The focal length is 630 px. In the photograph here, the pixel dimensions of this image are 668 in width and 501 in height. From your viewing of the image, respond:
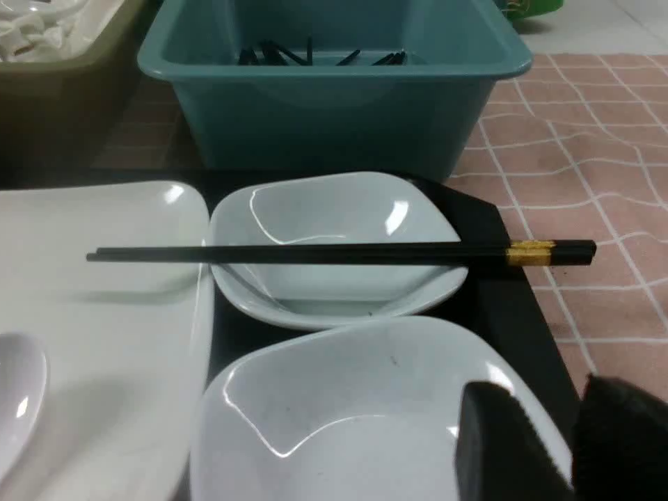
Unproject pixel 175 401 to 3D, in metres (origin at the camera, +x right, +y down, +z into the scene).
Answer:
(-0.074, 0.070, 0.290)

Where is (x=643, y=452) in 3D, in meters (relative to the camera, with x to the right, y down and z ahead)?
(0.041, 0.027, 0.085)

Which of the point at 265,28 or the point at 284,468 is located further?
the point at 265,28

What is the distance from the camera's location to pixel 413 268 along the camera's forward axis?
0.362 metres

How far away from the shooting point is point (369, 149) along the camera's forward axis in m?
0.412

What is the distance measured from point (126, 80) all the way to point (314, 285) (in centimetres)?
26.0

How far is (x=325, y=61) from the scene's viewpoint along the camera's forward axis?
2.008ft

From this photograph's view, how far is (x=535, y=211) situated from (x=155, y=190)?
247 millimetres

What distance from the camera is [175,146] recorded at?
0.486 m

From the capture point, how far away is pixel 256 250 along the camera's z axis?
1.077ft

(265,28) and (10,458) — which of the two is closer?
(10,458)

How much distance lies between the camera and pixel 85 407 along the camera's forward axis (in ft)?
0.937

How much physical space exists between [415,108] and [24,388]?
0.261 metres

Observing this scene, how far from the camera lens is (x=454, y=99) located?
1.240 ft

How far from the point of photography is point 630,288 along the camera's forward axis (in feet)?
1.198

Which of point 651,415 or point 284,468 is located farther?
point 284,468

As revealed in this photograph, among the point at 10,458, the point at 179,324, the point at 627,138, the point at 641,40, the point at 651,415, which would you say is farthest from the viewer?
the point at 641,40

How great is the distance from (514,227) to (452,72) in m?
0.112

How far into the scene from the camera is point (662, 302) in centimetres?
35.7

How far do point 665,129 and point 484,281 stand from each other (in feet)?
0.941

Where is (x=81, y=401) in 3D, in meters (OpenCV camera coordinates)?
(-0.117, 0.070, 0.288)

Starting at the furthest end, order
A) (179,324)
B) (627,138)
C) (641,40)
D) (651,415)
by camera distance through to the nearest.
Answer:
(641,40), (627,138), (179,324), (651,415)

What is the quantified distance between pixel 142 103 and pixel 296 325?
0.333 m
